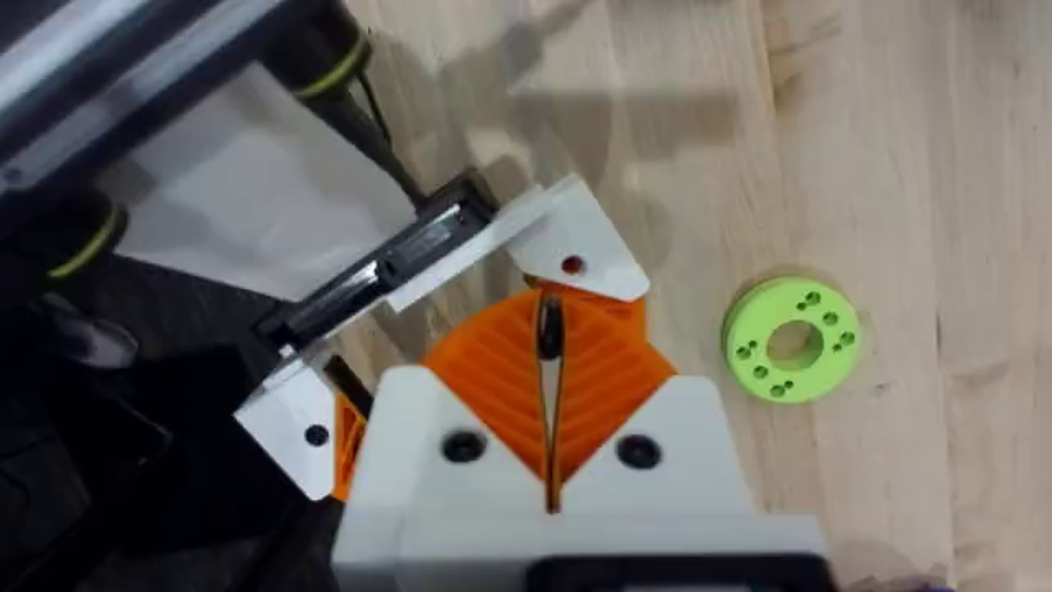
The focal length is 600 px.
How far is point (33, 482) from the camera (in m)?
1.41
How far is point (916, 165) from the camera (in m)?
0.39
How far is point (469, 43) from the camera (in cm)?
37.7
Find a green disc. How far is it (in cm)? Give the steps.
Pixel: (791, 372)
Opposite edges: (724, 339), (860, 339)
Apparent size = 860 - 724 = 136 px
Real size ≈ 9.0 cm
Depth = focal length · real size / apparent size = 600 · 9.0 / 136 = 39.7 cm
